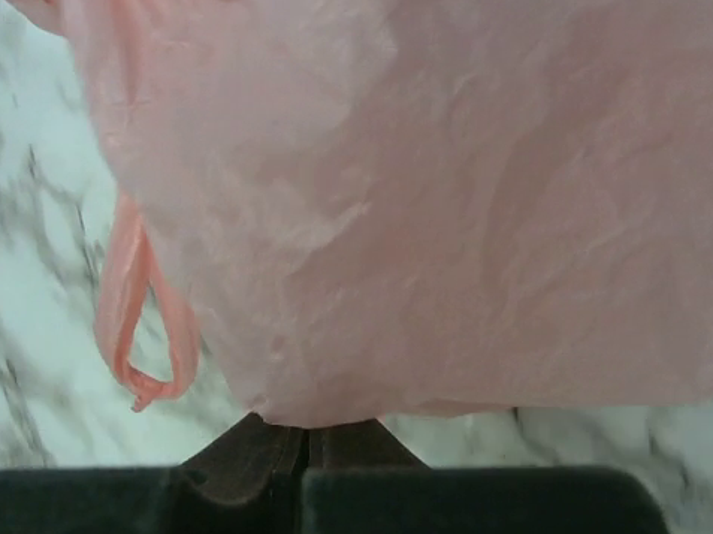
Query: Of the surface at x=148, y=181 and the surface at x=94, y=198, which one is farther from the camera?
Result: The surface at x=94, y=198, by depth.
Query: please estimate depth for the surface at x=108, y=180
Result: Maybe 27.6 cm.
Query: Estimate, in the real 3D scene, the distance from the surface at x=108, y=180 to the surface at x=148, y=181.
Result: I get 18.6 cm.
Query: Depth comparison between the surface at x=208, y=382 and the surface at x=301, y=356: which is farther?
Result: The surface at x=208, y=382.
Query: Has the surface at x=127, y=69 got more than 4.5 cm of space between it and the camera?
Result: yep
